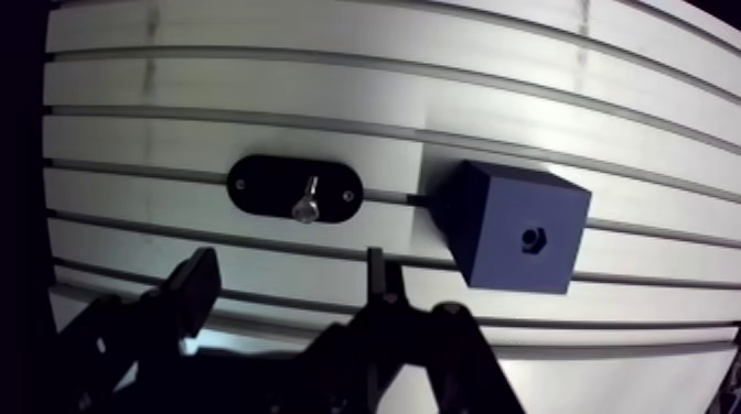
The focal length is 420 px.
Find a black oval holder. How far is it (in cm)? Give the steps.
Pixel: (268, 178)
Endpoints: (227, 181), (363, 196)
Span in the image = √((363 − 227)² + (196 − 181)²) = 137 px
Physical span ≈ 10.4 cm
Depth = focal length × physical span / span in the image = 420 × 10.4 / 137 = 31.9 cm
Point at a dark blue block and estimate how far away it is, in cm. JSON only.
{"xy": [507, 208], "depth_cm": 25.3}
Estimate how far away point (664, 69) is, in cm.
29.4
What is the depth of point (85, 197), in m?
0.32
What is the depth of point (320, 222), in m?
0.33
